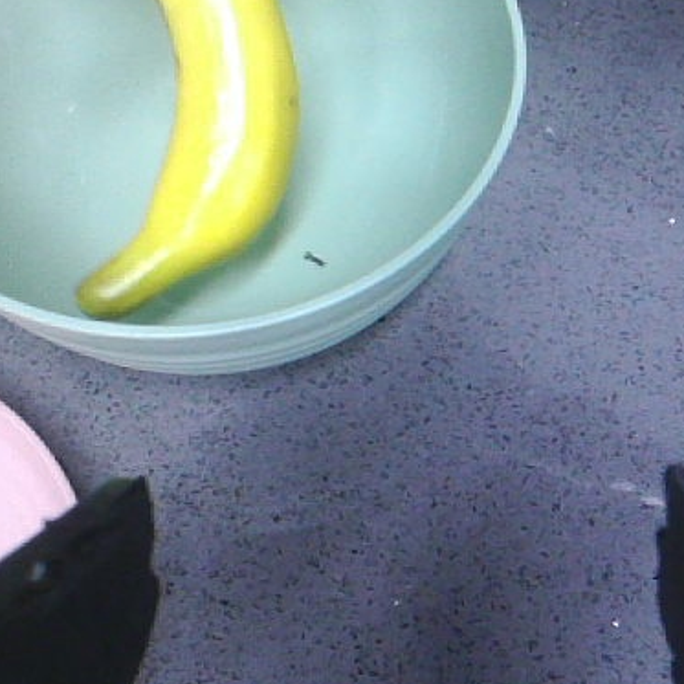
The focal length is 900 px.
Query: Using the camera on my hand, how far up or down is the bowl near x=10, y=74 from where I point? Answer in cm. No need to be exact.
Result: 4 up
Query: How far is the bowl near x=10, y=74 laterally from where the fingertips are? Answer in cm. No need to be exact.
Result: 13 left
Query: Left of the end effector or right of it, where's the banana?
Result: left
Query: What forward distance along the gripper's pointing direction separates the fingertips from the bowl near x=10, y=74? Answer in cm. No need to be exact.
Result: 23
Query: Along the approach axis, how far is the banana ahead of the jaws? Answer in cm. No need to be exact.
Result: 19
